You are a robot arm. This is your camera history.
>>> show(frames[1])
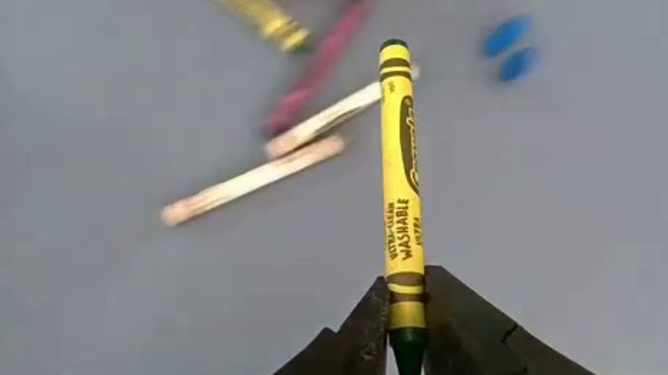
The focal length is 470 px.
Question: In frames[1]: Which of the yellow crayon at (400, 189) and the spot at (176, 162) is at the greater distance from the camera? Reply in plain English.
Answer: The spot at (176, 162), I'd say.

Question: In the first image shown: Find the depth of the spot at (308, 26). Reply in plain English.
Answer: Around 22.9 centimetres.

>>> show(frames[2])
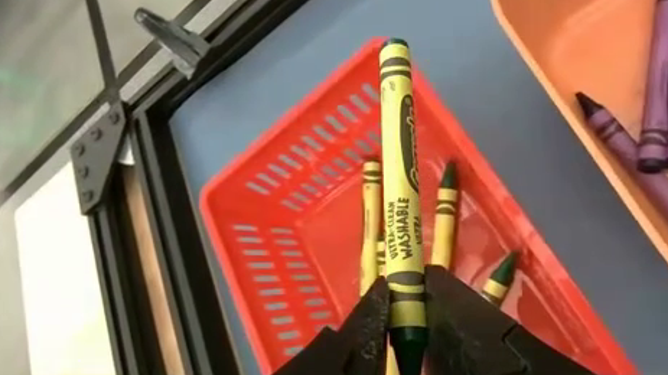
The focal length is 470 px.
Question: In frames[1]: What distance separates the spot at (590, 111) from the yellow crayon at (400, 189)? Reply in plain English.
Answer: approx 19.9 centimetres

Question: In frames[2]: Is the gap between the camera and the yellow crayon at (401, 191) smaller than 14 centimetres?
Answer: yes

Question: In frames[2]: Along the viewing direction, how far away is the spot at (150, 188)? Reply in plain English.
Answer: Roughly 30.3 centimetres.

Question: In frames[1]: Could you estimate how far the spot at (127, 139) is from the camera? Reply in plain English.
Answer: Estimated at 20.1 centimetres.

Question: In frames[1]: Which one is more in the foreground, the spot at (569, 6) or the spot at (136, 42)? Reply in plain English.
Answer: The nearer one is the spot at (136, 42).

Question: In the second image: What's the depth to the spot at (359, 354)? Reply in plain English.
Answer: 6.4 centimetres.

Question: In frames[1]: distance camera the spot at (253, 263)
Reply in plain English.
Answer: Looks like 20.1 centimetres.

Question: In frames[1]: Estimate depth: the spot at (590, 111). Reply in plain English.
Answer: Around 25.2 centimetres.

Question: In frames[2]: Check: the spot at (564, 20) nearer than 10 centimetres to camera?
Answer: no

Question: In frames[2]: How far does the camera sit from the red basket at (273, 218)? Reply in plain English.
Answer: It's 24.1 centimetres away.

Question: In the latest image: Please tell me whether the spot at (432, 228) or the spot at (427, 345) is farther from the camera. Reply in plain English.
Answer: The spot at (432, 228), I'd say.

